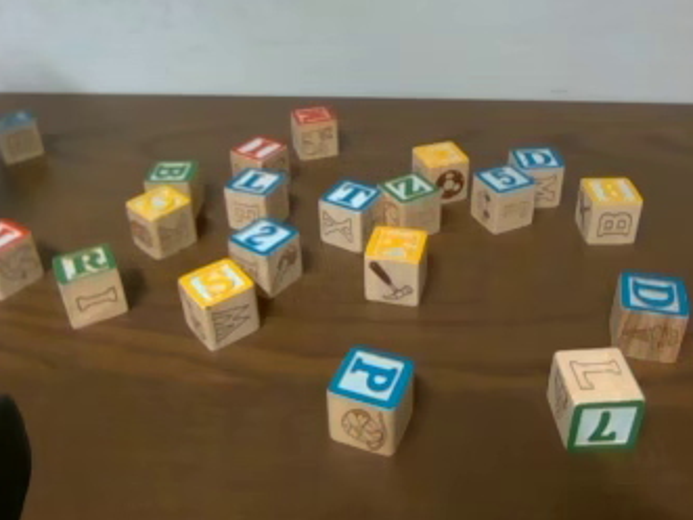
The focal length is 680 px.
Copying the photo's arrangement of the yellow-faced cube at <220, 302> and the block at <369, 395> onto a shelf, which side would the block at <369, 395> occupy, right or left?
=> Right
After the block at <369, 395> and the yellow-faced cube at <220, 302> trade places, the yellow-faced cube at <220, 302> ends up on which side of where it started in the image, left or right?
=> Right
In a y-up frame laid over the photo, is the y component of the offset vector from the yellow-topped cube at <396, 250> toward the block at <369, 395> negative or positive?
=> Negative
